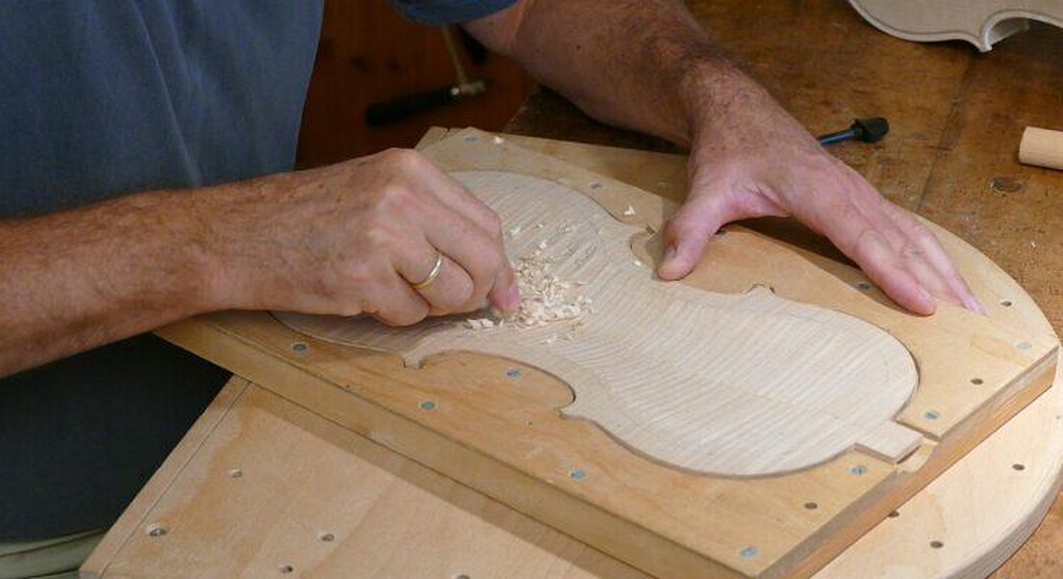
From the image, estimate how long the carved violin plate at (670, 349) really is. (Unit: metres) Roughly is fine. Format: JSON Answer: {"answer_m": 0.3}
